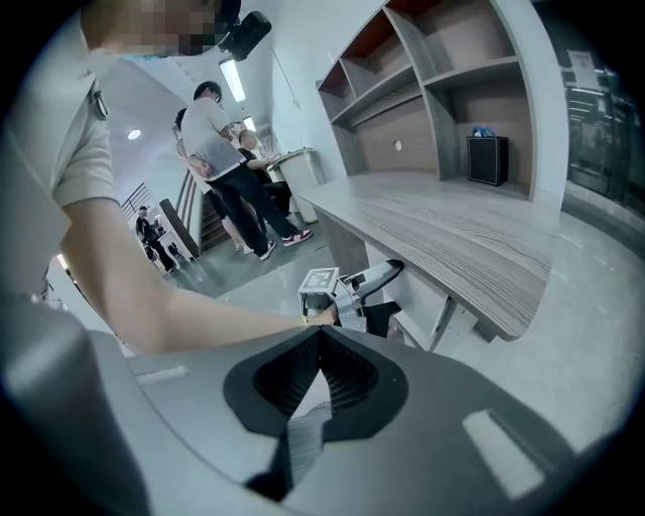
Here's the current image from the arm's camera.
For point 349,160 and point 357,204, whose distance to the camera is larger?
[A] point 357,204
[B] point 349,160
B
Depth reading at point 259,238?
[A] 65.6cm
[B] 31.4cm
[C] 15.0cm
[D] 137.0cm
D
What is the direct line distance between point 349,160 and point 211,251?
[A] 279.2cm
[B] 567.8cm
[C] 67.5cm
[D] 137.3cm
A
How far away from the viewer does point 282,281 sit?
[A] 57.9cm
[B] 104.2cm
B
How much more depth does point 211,251 have than point 452,166?
[A] 211.5cm
[B] 339.2cm
A
